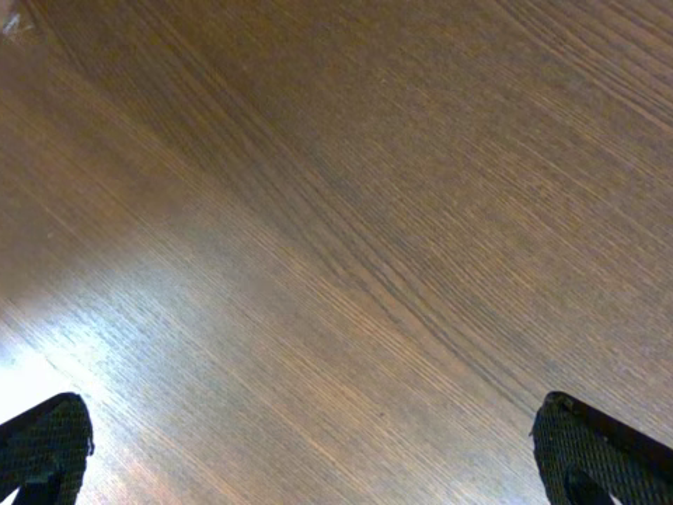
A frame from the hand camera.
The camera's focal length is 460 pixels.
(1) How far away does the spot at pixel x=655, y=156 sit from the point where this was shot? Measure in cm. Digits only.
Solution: 23.8
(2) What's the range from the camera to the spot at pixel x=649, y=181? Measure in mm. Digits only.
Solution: 240
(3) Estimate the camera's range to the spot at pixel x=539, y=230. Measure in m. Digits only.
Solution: 0.254
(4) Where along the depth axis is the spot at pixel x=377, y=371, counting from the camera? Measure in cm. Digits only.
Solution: 28.4
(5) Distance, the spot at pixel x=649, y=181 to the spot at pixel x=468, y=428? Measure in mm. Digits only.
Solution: 169
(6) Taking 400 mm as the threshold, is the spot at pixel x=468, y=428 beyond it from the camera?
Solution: No
